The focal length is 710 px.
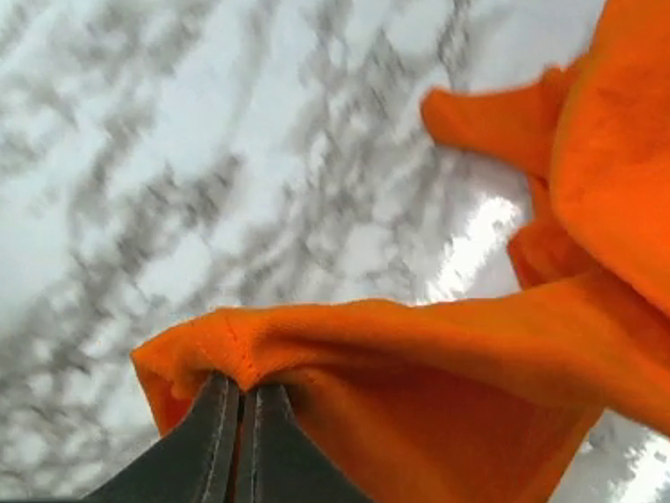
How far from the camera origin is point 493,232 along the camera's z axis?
487 millimetres

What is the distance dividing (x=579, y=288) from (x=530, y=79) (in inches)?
13.27

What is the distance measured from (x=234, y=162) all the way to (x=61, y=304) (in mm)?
163

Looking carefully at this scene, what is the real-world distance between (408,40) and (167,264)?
0.25 m

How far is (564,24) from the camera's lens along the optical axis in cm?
55.1

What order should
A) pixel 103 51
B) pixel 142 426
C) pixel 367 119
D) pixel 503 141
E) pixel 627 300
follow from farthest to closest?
pixel 103 51
pixel 367 119
pixel 503 141
pixel 142 426
pixel 627 300

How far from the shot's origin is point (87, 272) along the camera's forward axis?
0.50 metres

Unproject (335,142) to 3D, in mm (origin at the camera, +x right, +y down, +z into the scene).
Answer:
(-1, -79, 525)

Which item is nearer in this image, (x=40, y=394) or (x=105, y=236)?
(x=40, y=394)

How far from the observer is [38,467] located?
44.5 centimetres

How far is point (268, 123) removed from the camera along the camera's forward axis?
537mm

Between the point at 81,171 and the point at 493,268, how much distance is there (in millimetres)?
313

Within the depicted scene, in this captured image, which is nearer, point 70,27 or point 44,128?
point 44,128

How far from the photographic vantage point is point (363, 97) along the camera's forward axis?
0.54 m

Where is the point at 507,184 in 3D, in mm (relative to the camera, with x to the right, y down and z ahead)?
(118, -46, 501)

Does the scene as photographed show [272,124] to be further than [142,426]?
Yes

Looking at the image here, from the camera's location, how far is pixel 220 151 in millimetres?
530

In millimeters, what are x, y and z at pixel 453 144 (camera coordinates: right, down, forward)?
(83, -75, 513)

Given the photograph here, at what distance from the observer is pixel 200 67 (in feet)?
1.85

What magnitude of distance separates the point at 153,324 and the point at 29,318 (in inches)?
3.69

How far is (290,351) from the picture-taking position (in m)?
0.14

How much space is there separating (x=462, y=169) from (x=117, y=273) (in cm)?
25.7

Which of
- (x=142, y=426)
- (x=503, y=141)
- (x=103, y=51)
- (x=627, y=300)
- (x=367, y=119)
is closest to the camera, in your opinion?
(x=627, y=300)
